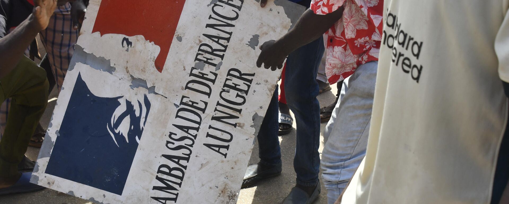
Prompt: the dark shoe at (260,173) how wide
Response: I'd say 0.3 ft.

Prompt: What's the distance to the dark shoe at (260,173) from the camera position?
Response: Close to 10.3 ft.

